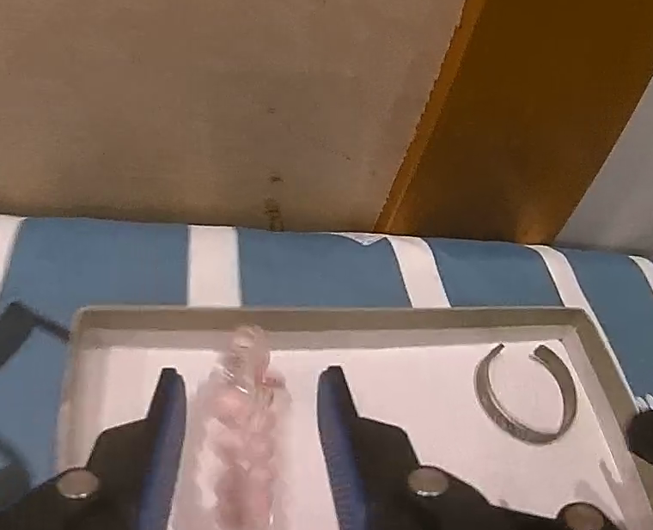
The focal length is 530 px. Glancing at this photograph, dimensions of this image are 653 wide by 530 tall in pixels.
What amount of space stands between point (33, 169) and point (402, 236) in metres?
0.27

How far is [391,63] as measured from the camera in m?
0.30

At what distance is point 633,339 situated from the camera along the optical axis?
1.176ft

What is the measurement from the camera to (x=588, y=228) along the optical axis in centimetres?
44.4

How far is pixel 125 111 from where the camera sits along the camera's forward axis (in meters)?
0.29

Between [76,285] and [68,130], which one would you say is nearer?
[76,285]

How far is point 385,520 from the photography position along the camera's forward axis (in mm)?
81

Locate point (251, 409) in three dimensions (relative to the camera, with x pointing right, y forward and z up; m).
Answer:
(-0.033, 0.234, -0.066)

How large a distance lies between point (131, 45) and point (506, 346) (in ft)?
0.92

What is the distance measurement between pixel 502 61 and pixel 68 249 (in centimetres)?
28.0

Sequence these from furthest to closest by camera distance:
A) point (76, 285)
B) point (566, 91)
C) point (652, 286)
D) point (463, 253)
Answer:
point (652, 286) → point (463, 253) → point (566, 91) → point (76, 285)

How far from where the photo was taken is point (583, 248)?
1.528 ft

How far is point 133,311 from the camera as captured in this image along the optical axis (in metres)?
0.23

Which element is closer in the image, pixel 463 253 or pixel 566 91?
pixel 566 91

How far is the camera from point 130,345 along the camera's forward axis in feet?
0.77

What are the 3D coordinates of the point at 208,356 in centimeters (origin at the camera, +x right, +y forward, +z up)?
(-5.6, 24.8, -4.5)

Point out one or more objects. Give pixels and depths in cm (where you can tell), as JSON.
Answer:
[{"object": "pink bead bracelet", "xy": [242, 452]}, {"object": "white tray", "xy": [341, 316], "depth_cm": 26.5}, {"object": "silver open cuff bangle", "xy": [513, 430]}]

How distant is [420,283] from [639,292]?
228 millimetres
